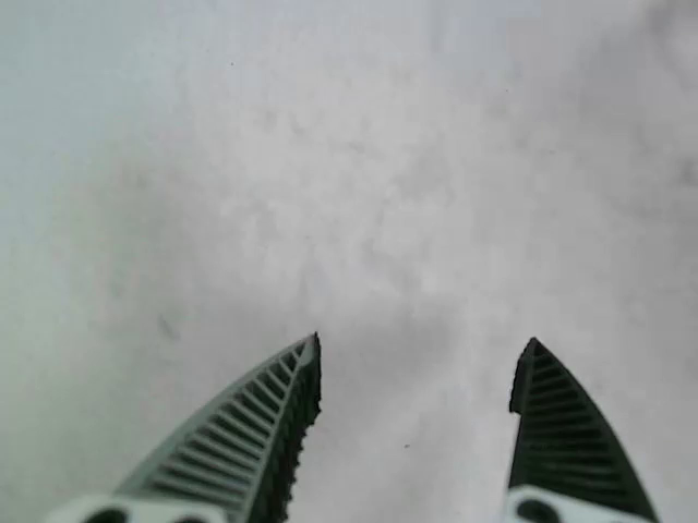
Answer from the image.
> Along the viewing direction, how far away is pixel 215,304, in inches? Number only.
7.0
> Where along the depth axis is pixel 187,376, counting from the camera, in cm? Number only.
17.5
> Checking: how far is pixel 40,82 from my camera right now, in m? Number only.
0.211
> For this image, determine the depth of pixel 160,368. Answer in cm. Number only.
17.8
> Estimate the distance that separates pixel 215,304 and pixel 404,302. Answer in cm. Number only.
6.8
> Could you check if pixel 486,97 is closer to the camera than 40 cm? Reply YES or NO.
YES.
